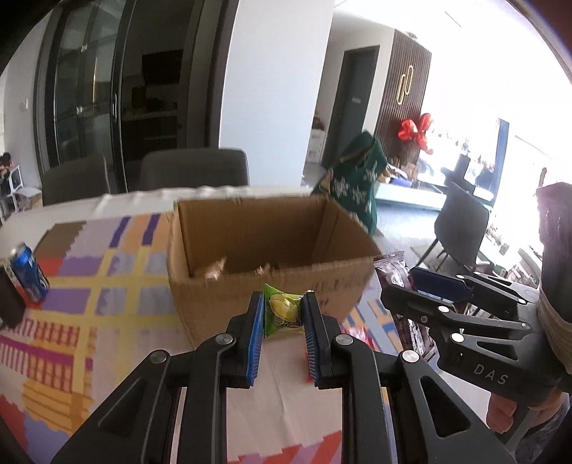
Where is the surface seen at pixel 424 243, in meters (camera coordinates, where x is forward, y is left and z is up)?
(2.029, -1.533, -0.013)

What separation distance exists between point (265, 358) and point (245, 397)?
0.063 meters

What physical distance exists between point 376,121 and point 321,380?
2.707 metres

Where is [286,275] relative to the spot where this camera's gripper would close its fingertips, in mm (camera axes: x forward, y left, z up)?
(65, -3, 6)

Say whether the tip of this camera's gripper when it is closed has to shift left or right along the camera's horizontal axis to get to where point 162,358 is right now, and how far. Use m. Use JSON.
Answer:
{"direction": "left", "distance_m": 0.043}

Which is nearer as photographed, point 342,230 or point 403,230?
point 342,230

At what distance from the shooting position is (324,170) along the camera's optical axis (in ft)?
11.183

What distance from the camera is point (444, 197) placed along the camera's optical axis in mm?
2555

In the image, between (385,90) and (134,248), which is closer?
(134,248)

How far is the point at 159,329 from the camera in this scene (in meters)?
0.266

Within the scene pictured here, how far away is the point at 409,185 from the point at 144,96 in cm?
397.7

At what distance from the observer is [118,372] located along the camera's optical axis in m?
0.193

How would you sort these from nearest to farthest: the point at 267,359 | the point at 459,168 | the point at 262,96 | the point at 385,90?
the point at 267,359 → the point at 262,96 → the point at 385,90 → the point at 459,168

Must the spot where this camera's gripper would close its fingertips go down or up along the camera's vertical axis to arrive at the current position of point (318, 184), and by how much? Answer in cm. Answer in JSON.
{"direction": "up", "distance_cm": 16.3}

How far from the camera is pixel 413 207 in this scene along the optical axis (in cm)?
273.7

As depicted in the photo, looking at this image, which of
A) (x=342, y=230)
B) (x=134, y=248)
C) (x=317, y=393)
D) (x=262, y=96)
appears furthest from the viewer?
(x=262, y=96)

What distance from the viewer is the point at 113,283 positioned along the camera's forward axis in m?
0.305

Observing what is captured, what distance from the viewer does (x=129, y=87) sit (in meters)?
2.111

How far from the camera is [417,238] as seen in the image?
2082 millimetres

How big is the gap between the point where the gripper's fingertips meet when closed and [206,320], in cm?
11.7

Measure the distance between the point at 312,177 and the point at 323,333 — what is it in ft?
10.332

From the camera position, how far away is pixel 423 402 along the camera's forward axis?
1.64 inches

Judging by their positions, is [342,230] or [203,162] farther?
[203,162]

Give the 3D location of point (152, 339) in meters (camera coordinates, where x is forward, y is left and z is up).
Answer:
(0.250, 0.186, -0.138)

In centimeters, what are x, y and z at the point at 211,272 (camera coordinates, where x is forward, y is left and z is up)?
(30.9, 10.5, -4.3)

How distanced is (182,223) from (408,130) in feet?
8.956

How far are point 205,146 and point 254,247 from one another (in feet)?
4.035
